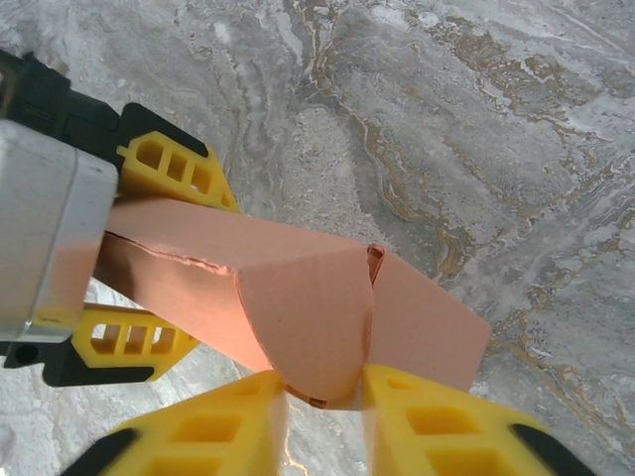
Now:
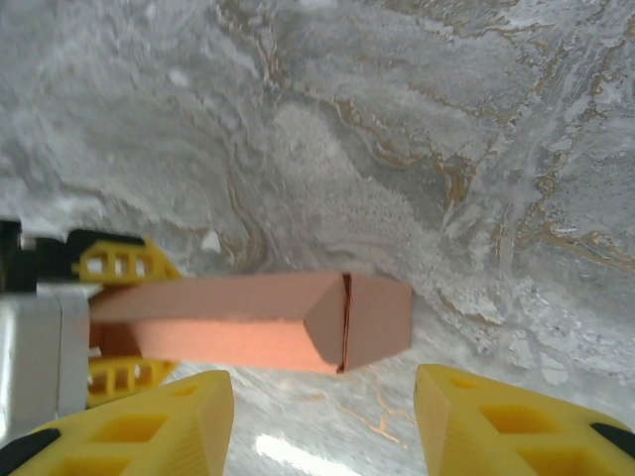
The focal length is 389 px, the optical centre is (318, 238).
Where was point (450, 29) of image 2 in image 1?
[508, 101]
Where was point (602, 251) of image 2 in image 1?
[568, 389]
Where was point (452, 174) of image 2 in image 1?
[452, 246]
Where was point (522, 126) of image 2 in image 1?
[539, 228]
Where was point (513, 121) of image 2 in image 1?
[532, 220]
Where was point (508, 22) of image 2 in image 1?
[567, 119]
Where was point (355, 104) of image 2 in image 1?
[384, 135]
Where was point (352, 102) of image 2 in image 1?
[382, 131]
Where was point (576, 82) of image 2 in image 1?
[610, 208]
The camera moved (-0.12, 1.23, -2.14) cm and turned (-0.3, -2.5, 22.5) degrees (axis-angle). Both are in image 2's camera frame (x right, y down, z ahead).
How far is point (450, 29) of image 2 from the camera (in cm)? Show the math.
In image 1: (508, 101)
Lens distortion: small
With the camera's turn undone = (508, 101) rotated by (0.3, 2.5, -22.5) degrees = (460, 29)
Disparity in x = 460 - 450 = 10 px
Pixels from centre = 460 - 318 = 142 px
Depth = (focal length * move right - pixels from centre * move ahead) / disparity = (389 * (-0.12) - 142 * (-2.14)) / 10 = (-46.68 - (-303.88)) / 10 = 257.2 / 10 = 25.7 cm
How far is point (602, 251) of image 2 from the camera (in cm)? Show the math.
In image 1: (568, 389)
Lens distortion: small
With the camera's turn undone = (568, 389) rotated by (0.3, 2.5, -22.5) degrees = (632, 278)
Disparity in x = 632 - 602 = 30 px
Pixels from centre = 632 - 318 = 314 px
Depth = (focal length * move right - pixels from centre * move ahead) / disparity = (389 * (-0.12) - 314 * (-2.14)) / 30 = (-46.68 - (-671.96)) / 30 = 625.28 / 30 = 20.8 cm
